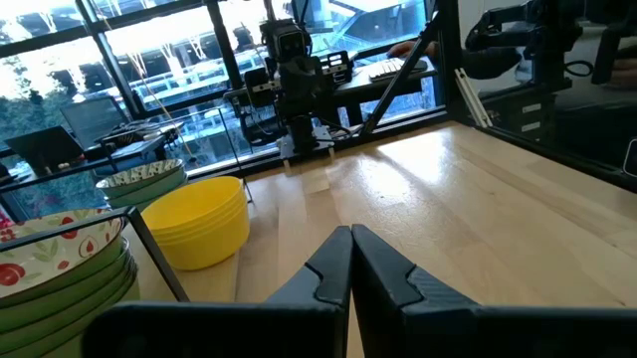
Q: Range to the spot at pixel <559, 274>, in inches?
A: 12in, roughly.
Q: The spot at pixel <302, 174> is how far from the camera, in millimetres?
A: 701mm, roughly.
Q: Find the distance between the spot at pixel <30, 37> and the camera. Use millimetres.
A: 2700mm or so.
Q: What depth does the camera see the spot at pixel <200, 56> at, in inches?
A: Maybe 116in.
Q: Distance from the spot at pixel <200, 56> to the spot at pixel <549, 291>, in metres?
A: 3.22m
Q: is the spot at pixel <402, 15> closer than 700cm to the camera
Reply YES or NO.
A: YES
